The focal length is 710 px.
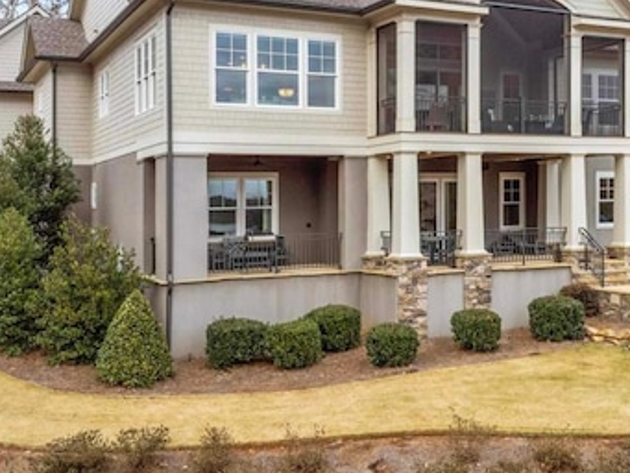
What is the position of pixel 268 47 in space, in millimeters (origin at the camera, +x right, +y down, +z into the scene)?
(-940, -3992, 15000)

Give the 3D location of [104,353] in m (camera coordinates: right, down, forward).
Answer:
(-3.65, 2.05, 13.35)

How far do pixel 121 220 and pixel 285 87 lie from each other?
19.1 ft

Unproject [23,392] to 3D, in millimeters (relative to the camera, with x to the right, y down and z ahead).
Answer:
(-4847, 2611, 12993)

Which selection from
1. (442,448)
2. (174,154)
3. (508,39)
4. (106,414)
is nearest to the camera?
(442,448)

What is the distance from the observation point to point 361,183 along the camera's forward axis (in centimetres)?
1598

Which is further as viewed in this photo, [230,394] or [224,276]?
[224,276]

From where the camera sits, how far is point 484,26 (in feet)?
59.5

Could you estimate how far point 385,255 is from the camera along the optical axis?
611 inches

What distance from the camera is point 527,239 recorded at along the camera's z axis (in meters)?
18.6

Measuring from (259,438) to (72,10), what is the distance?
17482 millimetres

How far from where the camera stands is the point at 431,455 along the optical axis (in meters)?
9.45

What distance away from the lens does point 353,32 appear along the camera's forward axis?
15.7m

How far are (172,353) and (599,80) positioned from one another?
14.2 meters

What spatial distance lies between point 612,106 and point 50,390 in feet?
47.5

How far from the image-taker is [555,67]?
18528mm

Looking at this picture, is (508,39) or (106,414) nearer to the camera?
(106,414)

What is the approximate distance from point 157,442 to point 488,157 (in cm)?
1157

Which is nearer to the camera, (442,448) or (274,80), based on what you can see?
(442,448)

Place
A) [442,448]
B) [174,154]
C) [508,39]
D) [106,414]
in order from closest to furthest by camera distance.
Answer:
[442,448]
[106,414]
[174,154]
[508,39]

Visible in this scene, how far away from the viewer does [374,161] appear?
15815 millimetres

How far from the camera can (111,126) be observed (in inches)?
744

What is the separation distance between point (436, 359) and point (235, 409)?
422 centimetres
